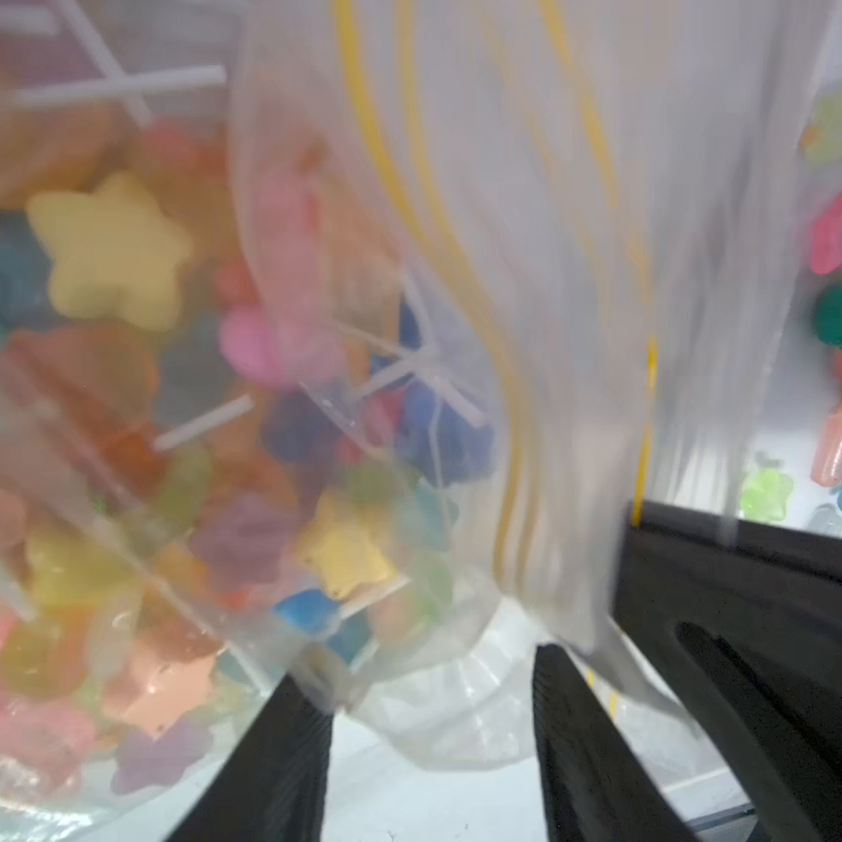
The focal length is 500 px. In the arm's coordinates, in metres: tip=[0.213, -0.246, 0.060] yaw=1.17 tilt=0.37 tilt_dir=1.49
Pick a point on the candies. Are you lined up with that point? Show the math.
Candies: at (107, 256)
Going straight down, the gripper lands at: (400, 571)
Offset right in the picture ≈ -0.046 m
Offset up in the picture ≈ 0.071 m
Picture right, in the arm's axes = (cos(yaw), sin(yaw)) = (cos(1.17), sin(1.17)) = (0.390, 0.921)
Picture up, in the arm's axes = (-sin(yaw), cos(yaw)) = (-0.921, 0.390)
Move = offset right × picture right + offset up × picture up = -0.046 × (0.390, 0.921) + 0.071 × (-0.921, 0.390) = (-0.083, -0.015) m
Goal = tip + move = (0.213, -0.246) + (-0.083, -0.015) = (0.130, -0.261) m
Distance to move = √((-0.083)² + (-0.015)²) = 0.084 m
Lined up (within 0.02 m)? 0.084 ≥ 0.02, so no
